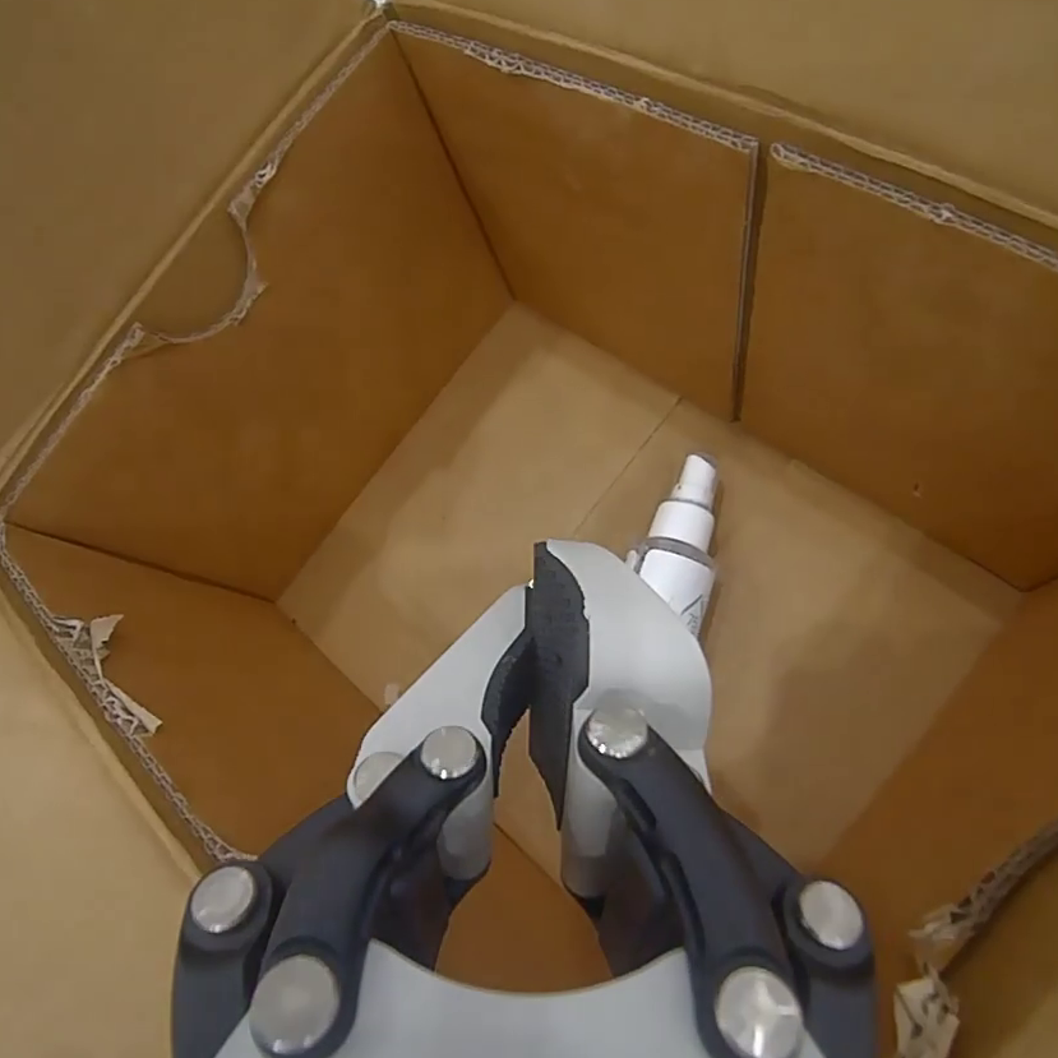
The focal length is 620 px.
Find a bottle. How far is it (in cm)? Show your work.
Position in the image: (674, 564)
Opposite edges: (639, 544), (709, 546)
Apparent size = √((709 − 639)² + (546 − 544)²) = 70 px
True size ≈ 3.0 cm
Distance from the camera = focal length × true size / apparent size = 620 × 3.0 / 70 = 26.6 cm
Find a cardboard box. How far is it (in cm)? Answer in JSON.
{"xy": [266, 303], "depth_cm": 22.8}
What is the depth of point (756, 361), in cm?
23.3
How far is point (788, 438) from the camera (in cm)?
26.7
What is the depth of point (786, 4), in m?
0.128
